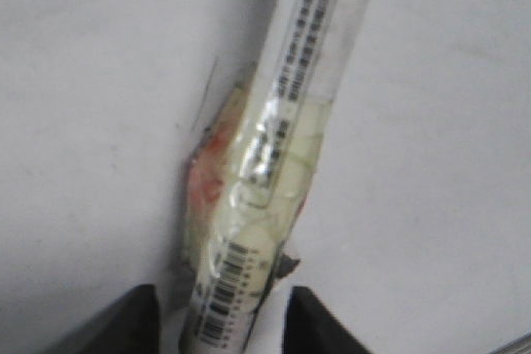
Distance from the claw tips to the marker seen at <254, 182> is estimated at 4.2 centimeters.
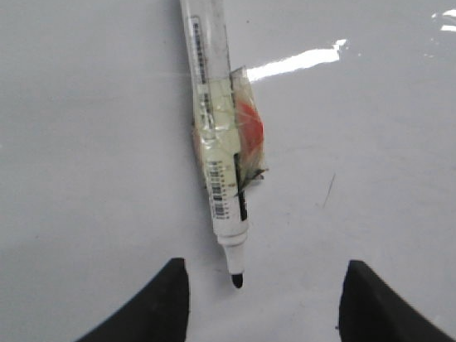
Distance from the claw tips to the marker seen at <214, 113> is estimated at 6.9 centimeters.
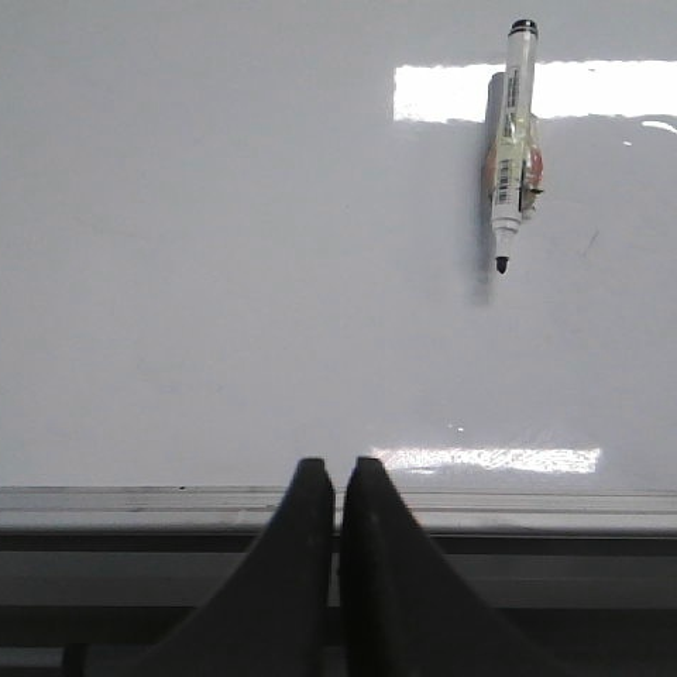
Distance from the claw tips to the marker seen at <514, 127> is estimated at 28.0 centimeters.
